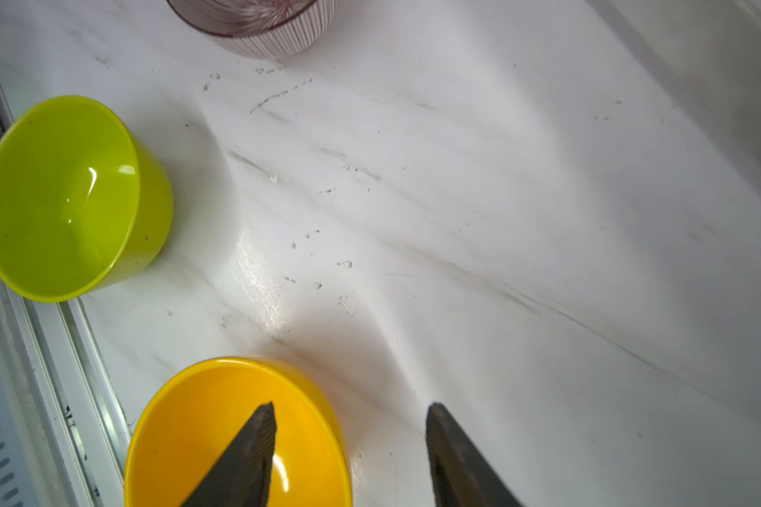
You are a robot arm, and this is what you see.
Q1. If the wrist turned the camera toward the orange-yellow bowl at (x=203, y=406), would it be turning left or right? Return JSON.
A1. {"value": "left"}

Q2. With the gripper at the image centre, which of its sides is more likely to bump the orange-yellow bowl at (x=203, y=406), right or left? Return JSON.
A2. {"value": "left"}

